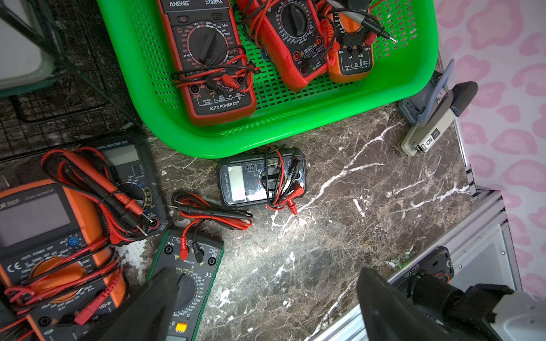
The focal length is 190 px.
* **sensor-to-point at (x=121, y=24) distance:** 152 millimetres
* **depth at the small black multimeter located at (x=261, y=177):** 251 millimetres
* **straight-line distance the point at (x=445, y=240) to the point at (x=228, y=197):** 484 millimetres
